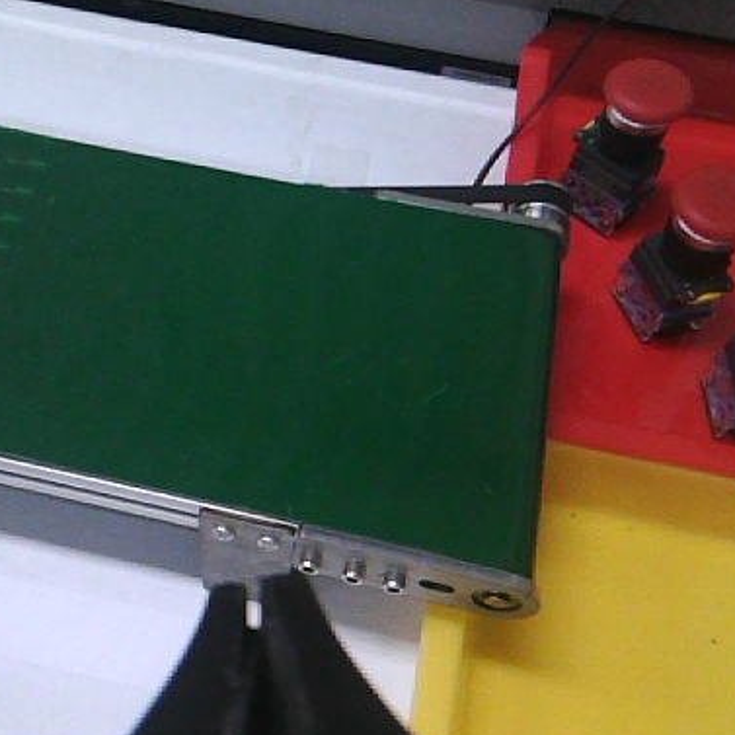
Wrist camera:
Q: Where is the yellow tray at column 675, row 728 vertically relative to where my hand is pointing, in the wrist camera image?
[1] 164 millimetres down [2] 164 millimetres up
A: 1
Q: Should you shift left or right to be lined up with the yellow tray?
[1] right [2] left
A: 1
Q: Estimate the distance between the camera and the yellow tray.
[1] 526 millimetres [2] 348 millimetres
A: 2
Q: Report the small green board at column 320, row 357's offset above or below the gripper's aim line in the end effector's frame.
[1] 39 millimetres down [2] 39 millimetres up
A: 1
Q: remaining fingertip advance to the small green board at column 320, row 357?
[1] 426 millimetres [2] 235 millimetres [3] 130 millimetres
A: 2
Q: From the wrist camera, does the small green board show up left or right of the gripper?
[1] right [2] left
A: 1
